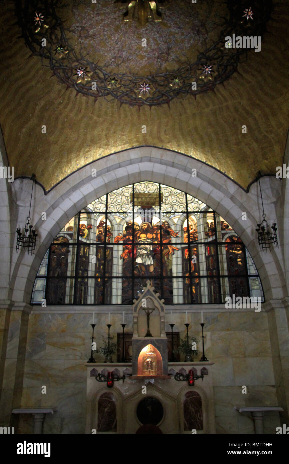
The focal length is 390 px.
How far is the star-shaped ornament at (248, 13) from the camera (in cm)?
803.9
